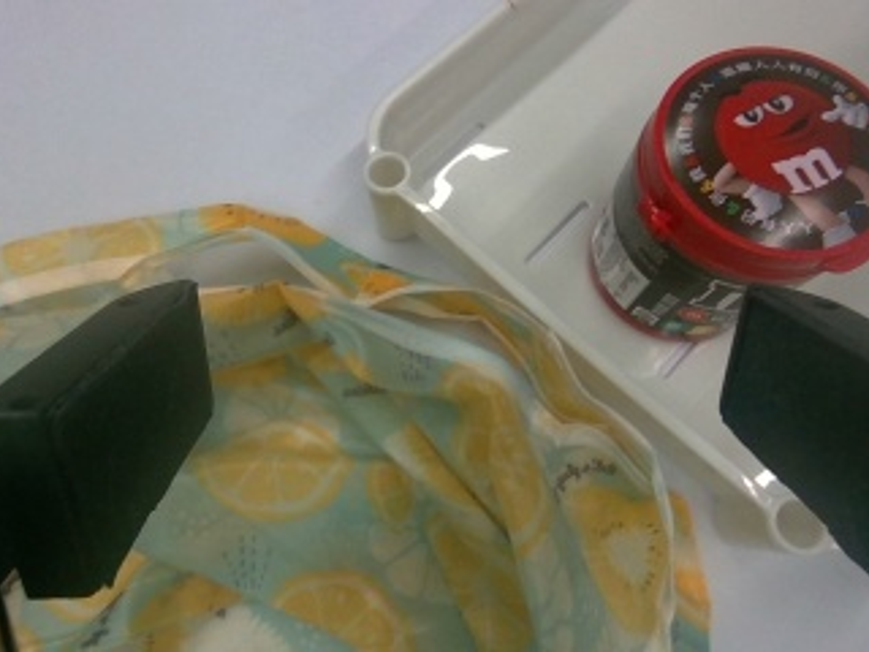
<question>Looking at the picture, what's the actual width of the can at pixel (759,186)? (in centimeters)</question>
<answer>6.4cm.</answer>
<question>The can at pixel (759,186) and the fruit-print cloth bag at pixel (416,503): which is further from the camera?</question>
<answer>The fruit-print cloth bag.</answer>
